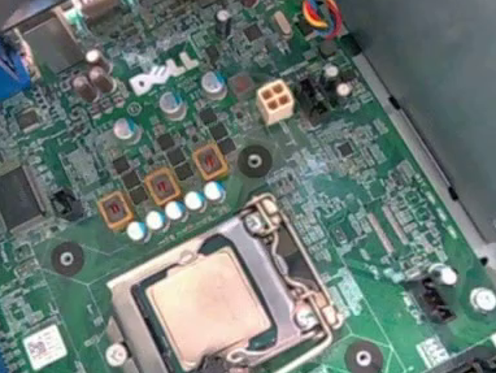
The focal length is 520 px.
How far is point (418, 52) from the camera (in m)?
0.164
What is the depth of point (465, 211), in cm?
18.6
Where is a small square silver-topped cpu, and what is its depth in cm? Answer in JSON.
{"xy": [205, 307], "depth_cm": 17.2}
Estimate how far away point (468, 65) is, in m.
0.143
